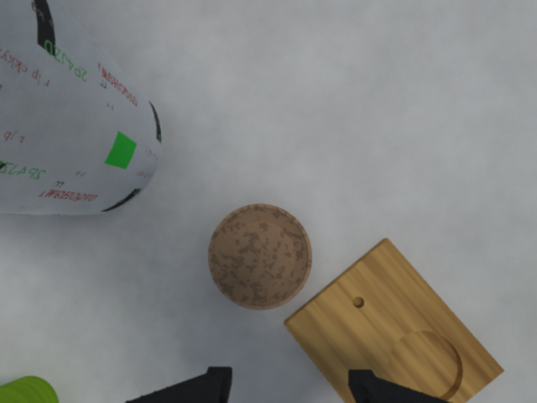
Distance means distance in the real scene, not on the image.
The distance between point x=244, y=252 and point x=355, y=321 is 7.7 centimeters.
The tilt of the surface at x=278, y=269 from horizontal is 0 deg.
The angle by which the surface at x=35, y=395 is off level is 86 deg.
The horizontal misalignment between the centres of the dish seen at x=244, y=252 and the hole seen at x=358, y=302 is 6.4 centimeters.
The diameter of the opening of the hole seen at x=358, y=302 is 0.7 centimeters.
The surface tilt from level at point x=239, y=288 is 42 deg.
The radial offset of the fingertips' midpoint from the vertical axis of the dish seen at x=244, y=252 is 5.0 centimeters.
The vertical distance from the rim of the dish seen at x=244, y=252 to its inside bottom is 1.0 centimeters.
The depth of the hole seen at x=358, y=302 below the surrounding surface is 0.8 centimeters.
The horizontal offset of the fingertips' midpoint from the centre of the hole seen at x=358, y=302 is 4.3 centimeters.
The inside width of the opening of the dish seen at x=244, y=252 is 5.9 centimeters.
